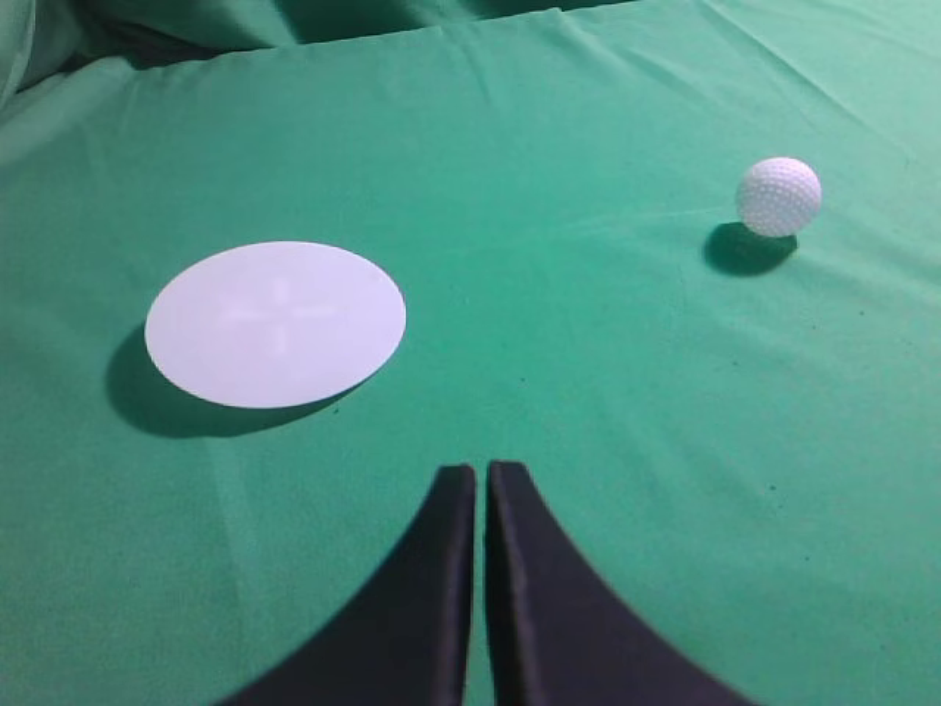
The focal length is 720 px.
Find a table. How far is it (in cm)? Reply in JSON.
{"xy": [559, 293], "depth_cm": 35.5}
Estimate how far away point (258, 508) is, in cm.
27.1
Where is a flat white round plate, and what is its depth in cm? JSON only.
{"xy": [274, 321], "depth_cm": 34.3}
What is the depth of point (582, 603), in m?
0.078
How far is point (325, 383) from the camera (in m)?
0.313
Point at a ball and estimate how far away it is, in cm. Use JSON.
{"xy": [780, 196], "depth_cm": 35.1}
